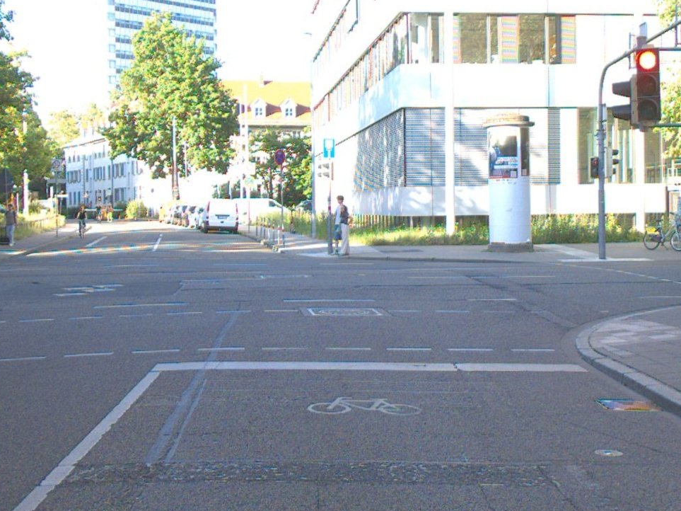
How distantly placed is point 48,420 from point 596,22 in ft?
139

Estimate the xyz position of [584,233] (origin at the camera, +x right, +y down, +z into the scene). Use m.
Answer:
(8.67, -0.73, 40.29)

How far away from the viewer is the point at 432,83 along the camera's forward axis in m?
46.8

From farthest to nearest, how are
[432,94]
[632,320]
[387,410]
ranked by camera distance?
[432,94]
[632,320]
[387,410]

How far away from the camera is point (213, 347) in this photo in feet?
41.4

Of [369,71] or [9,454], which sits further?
[369,71]

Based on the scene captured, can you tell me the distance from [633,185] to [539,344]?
3625 cm

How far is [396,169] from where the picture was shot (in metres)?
49.5

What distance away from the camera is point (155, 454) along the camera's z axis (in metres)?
7.25

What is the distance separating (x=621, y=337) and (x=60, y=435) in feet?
25.0

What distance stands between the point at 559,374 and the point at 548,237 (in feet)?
97.6

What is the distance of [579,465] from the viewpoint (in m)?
7.18

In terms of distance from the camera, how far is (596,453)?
7.44 metres

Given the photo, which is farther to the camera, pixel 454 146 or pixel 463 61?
pixel 463 61

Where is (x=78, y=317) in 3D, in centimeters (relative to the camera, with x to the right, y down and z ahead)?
(-380, 85, 1673)

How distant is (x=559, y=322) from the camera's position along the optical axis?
15482 mm

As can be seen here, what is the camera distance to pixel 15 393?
10.1m

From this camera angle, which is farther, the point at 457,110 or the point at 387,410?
the point at 457,110

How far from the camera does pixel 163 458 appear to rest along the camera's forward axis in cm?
720

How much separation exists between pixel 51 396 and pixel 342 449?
335 cm

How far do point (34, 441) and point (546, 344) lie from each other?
6.90m

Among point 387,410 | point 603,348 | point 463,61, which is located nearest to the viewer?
point 387,410

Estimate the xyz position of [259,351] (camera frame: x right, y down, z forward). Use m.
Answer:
(-0.87, 0.98, 12.37)
